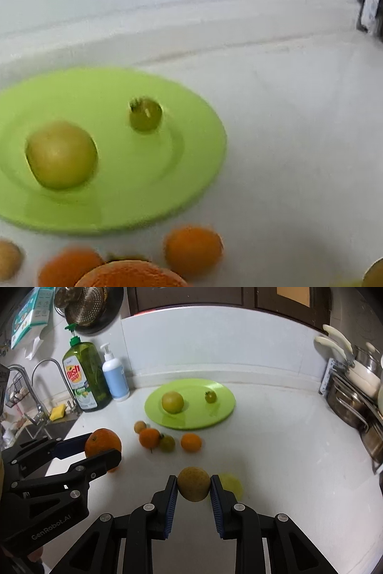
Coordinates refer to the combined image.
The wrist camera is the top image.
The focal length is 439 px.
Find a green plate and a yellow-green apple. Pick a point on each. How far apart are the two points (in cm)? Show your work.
Green plate: pixel (178, 176), depth ~ 32.9 cm
Yellow-green apple: pixel (60, 155), depth ~ 30.3 cm
Gap across the image ~ 8.6 cm
Depth gap = 32.9 - 30.3 = 2.6 cm
Distance = sqrt(gap across the image**2 + depth gap**2) = sqrt(8.6**2 + 2.6**2) = 9.0 cm
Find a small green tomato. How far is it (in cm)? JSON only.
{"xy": [145, 113], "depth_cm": 36.9}
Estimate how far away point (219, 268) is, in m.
0.283
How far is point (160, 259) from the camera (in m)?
0.289
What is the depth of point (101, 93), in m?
0.423
